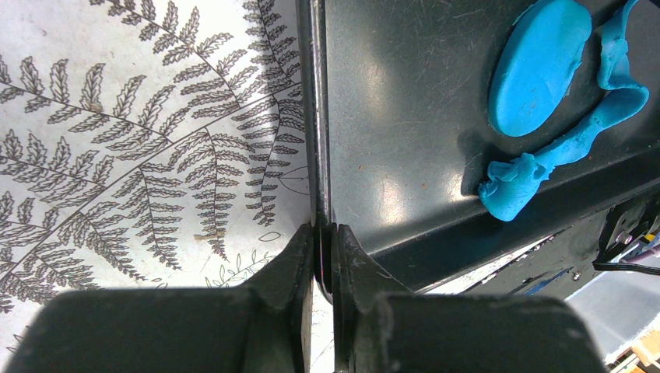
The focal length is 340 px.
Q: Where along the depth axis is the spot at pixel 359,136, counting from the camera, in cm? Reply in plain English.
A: Seen from the camera, the spot at pixel 359,136 lies at a depth of 14 centimetres.
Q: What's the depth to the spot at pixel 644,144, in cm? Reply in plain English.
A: The camera is separated from the spot at pixel 644,144 by 27 centimetres.
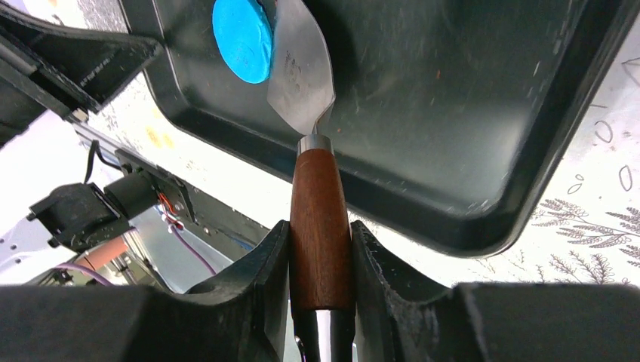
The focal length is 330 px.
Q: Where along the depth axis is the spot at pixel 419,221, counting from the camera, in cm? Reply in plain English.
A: Seen from the camera, the spot at pixel 419,221 lies at a depth of 22 centimetres.
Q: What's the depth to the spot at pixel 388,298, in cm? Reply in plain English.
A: The camera is separated from the spot at pixel 388,298 by 6 centimetres.
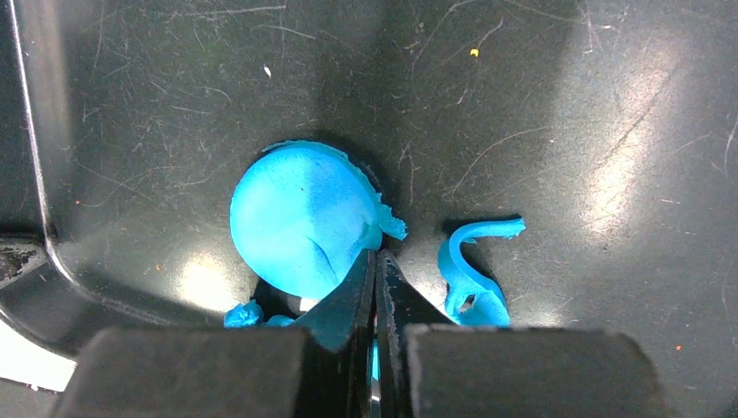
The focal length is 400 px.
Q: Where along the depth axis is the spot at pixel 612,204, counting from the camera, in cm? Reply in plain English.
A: Seen from the camera, the spot at pixel 612,204 lies at a depth of 13 centimetres.
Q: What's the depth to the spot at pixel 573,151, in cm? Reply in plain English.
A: The camera is separated from the spot at pixel 573,151 by 12 centimetres.
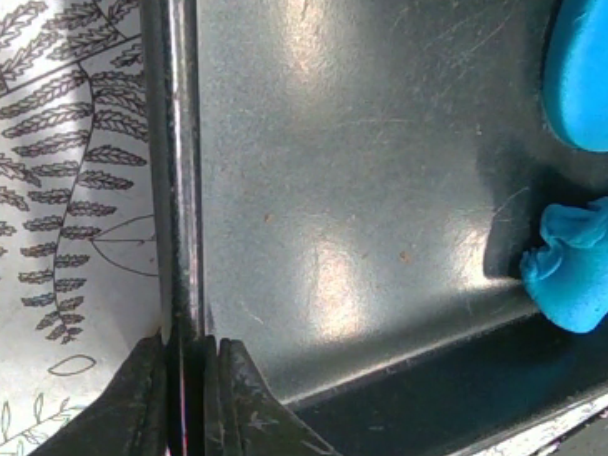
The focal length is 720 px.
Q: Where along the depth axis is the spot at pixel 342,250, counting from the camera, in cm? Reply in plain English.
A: Seen from the camera, the spot at pixel 342,250 lies at a depth of 16 centimetres.
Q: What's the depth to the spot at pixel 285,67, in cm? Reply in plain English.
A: The camera is separated from the spot at pixel 285,67 by 13 centimetres.
